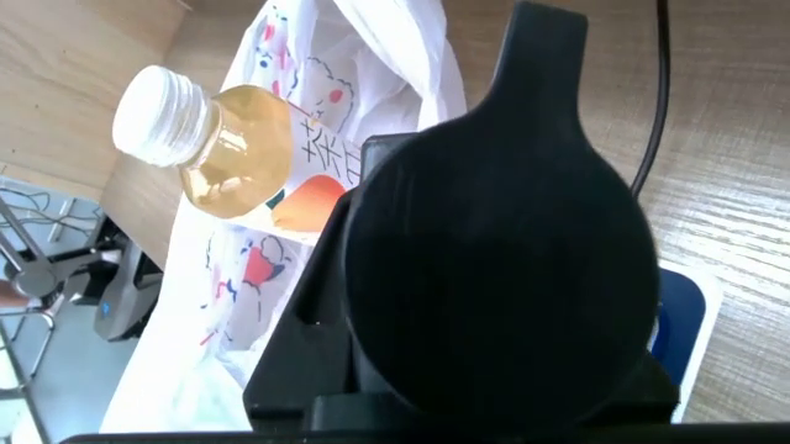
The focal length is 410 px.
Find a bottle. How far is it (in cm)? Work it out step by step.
Pixel: (267, 167)
Opposite edges: (202, 209), (266, 91)
Apparent span = √((266 - 202)² + (209 - 91)²) = 134 px
Real span ≈ 6.5 cm
Depth = focal length × real span / apparent span = 410 × 6.5 / 134 = 19.9 cm
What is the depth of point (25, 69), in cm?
49.3
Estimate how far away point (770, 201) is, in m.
0.19
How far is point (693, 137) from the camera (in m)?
0.21
